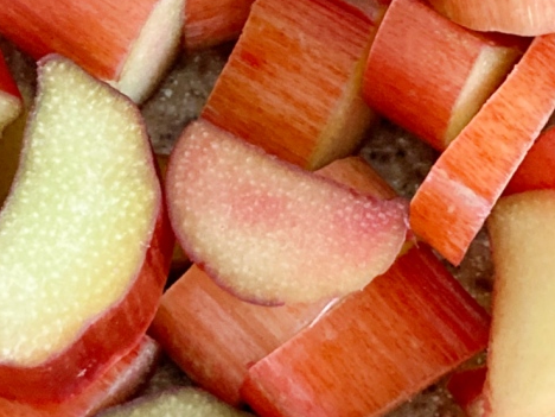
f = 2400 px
The curved rhubarb slice located at <58, 251> is how far from the camera? -> 212 millimetres.
